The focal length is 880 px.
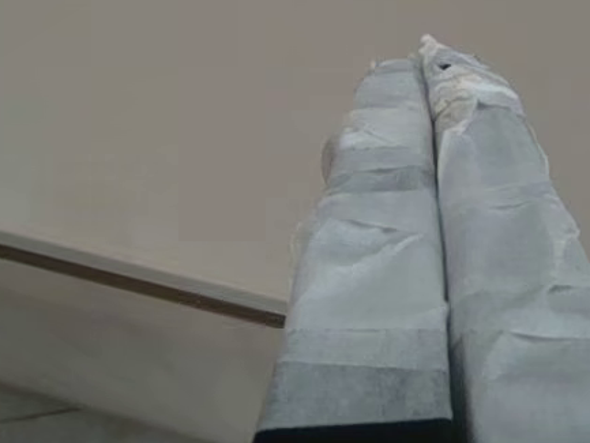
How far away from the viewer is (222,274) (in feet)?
0.683

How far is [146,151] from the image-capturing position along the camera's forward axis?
0.710 ft

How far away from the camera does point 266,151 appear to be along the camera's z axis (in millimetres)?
215

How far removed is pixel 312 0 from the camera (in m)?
0.225

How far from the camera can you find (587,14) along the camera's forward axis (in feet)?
0.721

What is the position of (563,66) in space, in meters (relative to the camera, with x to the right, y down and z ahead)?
(0.069, -0.040, 0.217)

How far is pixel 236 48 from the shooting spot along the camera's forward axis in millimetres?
222

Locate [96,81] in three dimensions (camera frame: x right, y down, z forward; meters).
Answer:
(-0.050, -0.036, 0.222)

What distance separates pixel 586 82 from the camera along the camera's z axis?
8.47 inches

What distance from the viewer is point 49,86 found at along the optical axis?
222 millimetres

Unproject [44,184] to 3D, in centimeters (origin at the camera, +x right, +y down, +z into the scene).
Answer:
(-6.0, -0.9, 21.6)

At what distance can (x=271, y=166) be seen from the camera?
21.4cm
